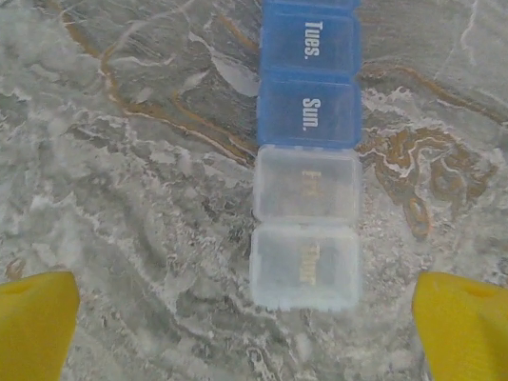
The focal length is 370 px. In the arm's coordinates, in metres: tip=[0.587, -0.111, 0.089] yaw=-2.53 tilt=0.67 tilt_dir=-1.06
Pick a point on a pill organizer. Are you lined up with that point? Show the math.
Pill organizer: pixel (306, 124)
Going straight down, the gripper lands at: (232, 271)
Offset right in the picture ≈ 0.026 m
Offset up in the picture ≈ 0.055 m
Picture right, in the arm's axes = (cos(yaw), sin(yaw)) = (cos(-2.53), sin(-2.53)) = (-0.819, -0.574)
Picture up, in the arm's axes = (-sin(yaw), cos(yaw)) = (0.574, -0.819)
Move = offset right × picture right + offset up × picture up = 0.026 × (-0.819, -0.574) + 0.055 × (0.574, -0.819) = (0.010, -0.060) m
New position = tip + move = (0.587, -0.111) + (0.010, -0.060) = (0.597, -0.171) m
Distance to move = √(0.010² + (-0.060)²) = 0.061 m
Lined up (within 0.02 m)? 0.061 ≥ 0.02, so no
